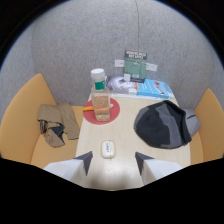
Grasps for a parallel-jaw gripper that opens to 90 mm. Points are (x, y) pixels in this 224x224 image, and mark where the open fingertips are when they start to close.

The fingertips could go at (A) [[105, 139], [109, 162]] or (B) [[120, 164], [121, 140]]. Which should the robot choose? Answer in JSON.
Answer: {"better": "A", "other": "misses"}

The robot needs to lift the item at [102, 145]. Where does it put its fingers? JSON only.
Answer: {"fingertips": [[98, 150], [118, 149]]}

